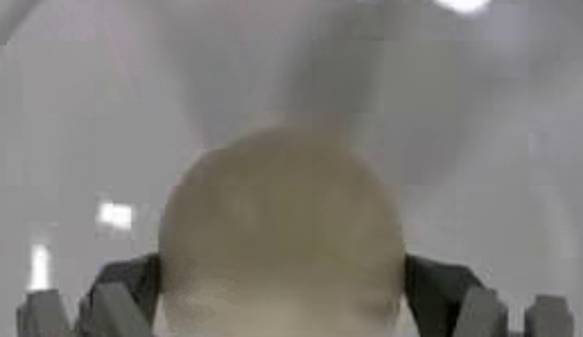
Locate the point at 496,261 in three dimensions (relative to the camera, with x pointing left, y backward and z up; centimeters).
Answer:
(-8.7, -32.7, -3.9)

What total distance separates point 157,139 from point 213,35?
5.0cm

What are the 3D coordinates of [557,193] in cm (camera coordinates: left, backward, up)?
(-11.1, -32.0, -1.0)

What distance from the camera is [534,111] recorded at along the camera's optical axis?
12.28 inches

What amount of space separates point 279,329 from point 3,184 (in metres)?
0.14

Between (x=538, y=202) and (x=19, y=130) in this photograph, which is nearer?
(x=19, y=130)

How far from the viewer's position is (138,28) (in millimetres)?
292

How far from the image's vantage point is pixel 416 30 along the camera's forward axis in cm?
30.4

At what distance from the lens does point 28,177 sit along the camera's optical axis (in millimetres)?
302

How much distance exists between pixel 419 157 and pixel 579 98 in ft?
0.22

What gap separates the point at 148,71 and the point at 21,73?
0.05m

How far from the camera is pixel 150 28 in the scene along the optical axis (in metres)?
0.29

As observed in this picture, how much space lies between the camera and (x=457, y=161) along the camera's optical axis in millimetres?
320

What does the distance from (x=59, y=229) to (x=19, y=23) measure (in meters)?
0.09

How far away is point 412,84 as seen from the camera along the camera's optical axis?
0.31 m

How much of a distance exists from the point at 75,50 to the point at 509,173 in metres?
0.19

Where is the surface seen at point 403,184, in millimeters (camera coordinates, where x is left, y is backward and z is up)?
(-47, -320, -6)

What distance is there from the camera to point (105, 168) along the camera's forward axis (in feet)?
1.02

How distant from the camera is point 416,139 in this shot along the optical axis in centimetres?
31.7
